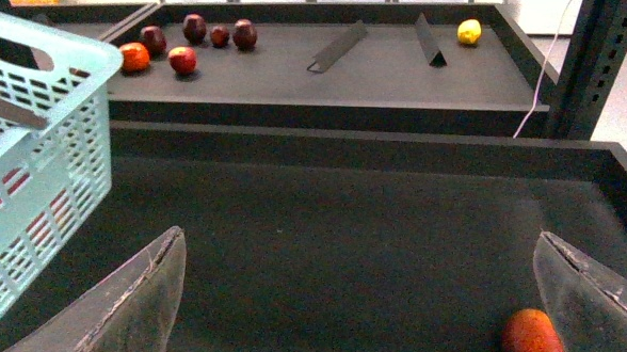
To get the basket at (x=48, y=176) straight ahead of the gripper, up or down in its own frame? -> down
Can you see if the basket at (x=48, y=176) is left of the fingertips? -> yep
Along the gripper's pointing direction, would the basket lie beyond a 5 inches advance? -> yep
